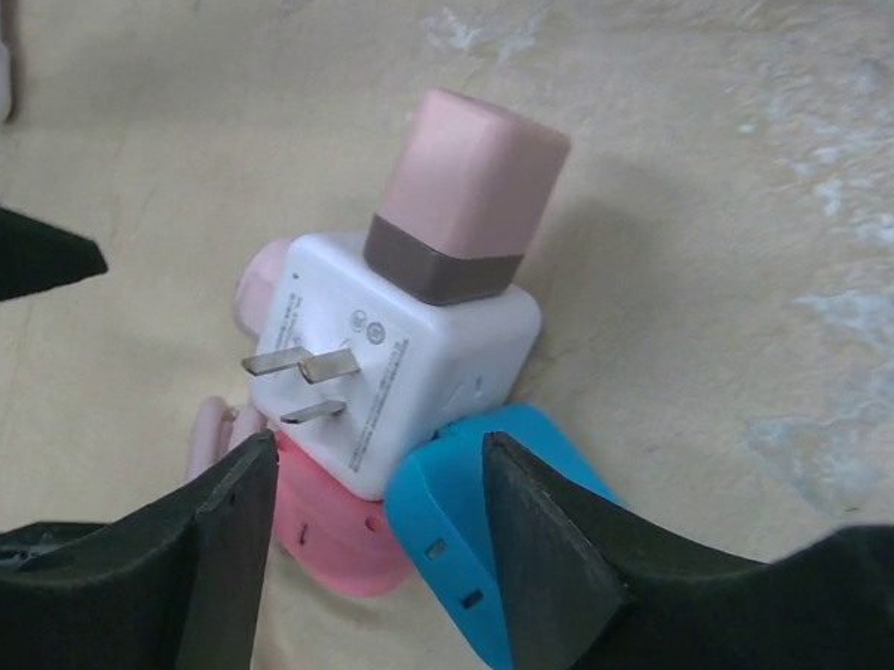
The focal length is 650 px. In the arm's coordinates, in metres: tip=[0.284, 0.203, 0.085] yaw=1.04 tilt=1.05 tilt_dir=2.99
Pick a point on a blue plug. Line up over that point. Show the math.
Blue plug: at (475, 536)
Going straight down, the gripper lands at: (397, 434)
Error right in the picture ≈ 0.022 m
Error up in the picture ≈ -0.020 m
Picture right, in the arm's axes = (cos(yaw), sin(yaw)) = (cos(1.04), sin(1.04)) = (0.506, 0.862)
Picture up, in the arm's axes = (-sin(yaw), cos(yaw)) = (-0.862, 0.506)
Move = error right · picture right + error up · picture up = 0.022 · (0.506, 0.862) + (-0.020) · (-0.862, 0.506) = (0.028, 0.009) m
Target = tip + move = (0.284, 0.203) + (0.028, 0.009) = (0.312, 0.212) m
Distance to move = √(0.028² + 0.009²) = 0.029 m
Lined up before the move (within 0.02 m)? 0.029 ≥ 0.02, so no
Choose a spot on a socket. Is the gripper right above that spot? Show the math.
Socket: at (400, 357)
Going straight down, the gripper lands at: (397, 434)
Error right in the picture ≈ 0.003 m
Error up in the picture ≈ 0.018 m
Picture right, in the arm's axes = (cos(yaw), sin(yaw)) = (cos(1.04), sin(1.04)) = (0.506, 0.862)
Picture up, in the arm's axes = (-sin(yaw), cos(yaw)) = (-0.862, 0.506)
Move = error right · picture right + error up · picture up = 0.003 · (0.506, 0.862) + 0.018 · (-0.862, 0.506) = (-0.014, 0.012) m
Target = tip + move = (0.284, 0.203) + (-0.014, 0.012) = (0.270, 0.215) m
Distance to move = √((-0.014)² + 0.012²) = 0.018 m
Lined up (within 0.02 m)? 0.018 < 0.02, so yes
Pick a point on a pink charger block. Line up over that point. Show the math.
Pink charger block: at (467, 193)
Going straight down, the gripper lands at: (397, 434)
Error right in the picture ≈ 0.023 m
Error up in the picture ≈ 0.053 m
Picture right, in the arm's axes = (cos(yaw), sin(yaw)) = (cos(1.04), sin(1.04)) = (0.506, 0.862)
Picture up, in the arm's axes = (-sin(yaw), cos(yaw)) = (-0.862, 0.506)
Move = error right · picture right + error up · picture up = 0.023 · (0.506, 0.862) + 0.053 · (-0.862, 0.506) = (-0.034, 0.047) m
Target = tip + move = (0.284, 0.203) + (-0.034, 0.047) = (0.250, 0.250) m
Distance to move = √((-0.034)² + 0.047²) = 0.058 m
Lined up before the move (within 0.02 m)? 0.058 ≥ 0.02, so no
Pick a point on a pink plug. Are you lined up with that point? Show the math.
Pink plug: at (333, 536)
Going straight down, the gripper lands at: (397, 434)
Error right in the picture ≈ -0.020 m
Error up in the picture ≈ -0.026 m
Picture right, in the arm's axes = (cos(yaw), sin(yaw)) = (cos(1.04), sin(1.04)) = (0.506, 0.862)
Picture up, in the arm's axes = (-sin(yaw), cos(yaw)) = (-0.862, 0.506)
Move = error right · picture right + error up · picture up = -0.020 · (0.506, 0.862) + (-0.026) · (-0.862, 0.506) = (0.012, -0.030) m
Target = tip + move = (0.284, 0.203) + (0.012, -0.030) = (0.296, 0.173) m
Distance to move = √(0.012² + (-0.030)²) = 0.032 m
Lined up (within 0.02 m)? 0.032 ≥ 0.02, so no
